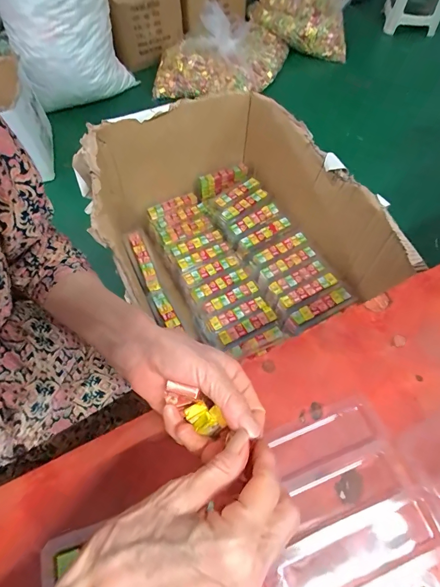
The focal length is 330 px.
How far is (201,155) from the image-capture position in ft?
2.391

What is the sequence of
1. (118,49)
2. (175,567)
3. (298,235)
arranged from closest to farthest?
(175,567), (298,235), (118,49)

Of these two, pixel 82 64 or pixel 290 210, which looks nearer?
pixel 290 210

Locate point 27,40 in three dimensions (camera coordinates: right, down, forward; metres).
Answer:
(-0.759, -1.000, 1.298)

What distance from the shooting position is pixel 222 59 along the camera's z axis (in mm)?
1649

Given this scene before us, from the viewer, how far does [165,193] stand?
2.539ft

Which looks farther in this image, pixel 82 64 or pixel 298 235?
pixel 82 64

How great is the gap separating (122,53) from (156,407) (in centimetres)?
198.0

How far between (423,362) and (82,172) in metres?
0.567

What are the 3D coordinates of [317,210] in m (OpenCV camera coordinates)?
(0.189, -0.161, 0.636)

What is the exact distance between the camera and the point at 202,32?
1580mm

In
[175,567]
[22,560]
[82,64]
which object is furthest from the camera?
[82,64]

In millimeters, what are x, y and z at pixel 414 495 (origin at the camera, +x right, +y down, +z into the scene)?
(153, 159, 259)

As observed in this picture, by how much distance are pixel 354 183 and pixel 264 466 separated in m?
0.493

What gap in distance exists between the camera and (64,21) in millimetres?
1330

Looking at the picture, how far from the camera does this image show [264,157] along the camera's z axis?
0.701 m

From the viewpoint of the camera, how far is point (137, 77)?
67.27 inches

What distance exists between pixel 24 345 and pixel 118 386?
0.128 m

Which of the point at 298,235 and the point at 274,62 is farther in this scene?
the point at 274,62

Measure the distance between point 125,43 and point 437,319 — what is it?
6.360ft

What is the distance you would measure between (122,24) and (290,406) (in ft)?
6.434

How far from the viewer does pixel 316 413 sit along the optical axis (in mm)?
291

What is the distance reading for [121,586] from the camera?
15.4cm
